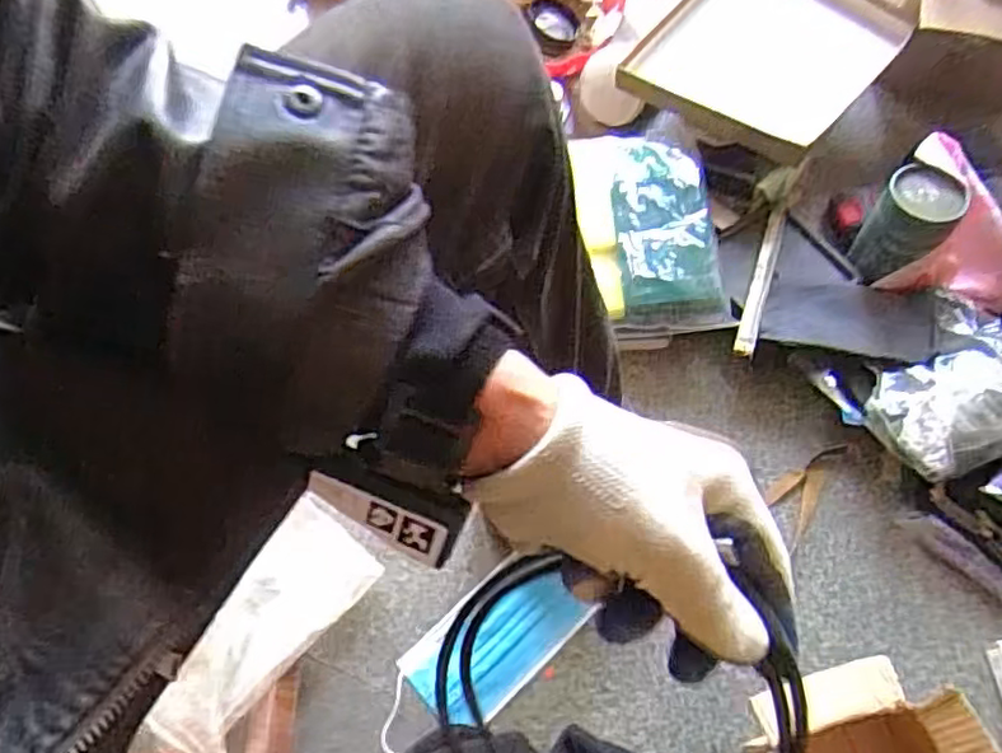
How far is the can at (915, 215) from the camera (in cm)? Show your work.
Endpoints: (944, 172), (864, 284)
Actual size ≈ 13.3 cm
Size in pixels = √((944 − 864)² + (284 − 172)²) = 138 px
Focal length ≈ 770 px
Distance from the camera = focal length × actual size / size in pixels = 770 × 13.3 / 138 = 74.2 cm
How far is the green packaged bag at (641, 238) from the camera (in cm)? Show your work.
Endpoints: (655, 117), (699, 331)
Actual size ≈ 22.2 cm
Size in pixels = √((699 − 655)² + (331 − 117)²) = 218 px
Distance from the camera = focal length × actual size / size in pixels = 770 × 22.2 / 218 = 78.4 cm
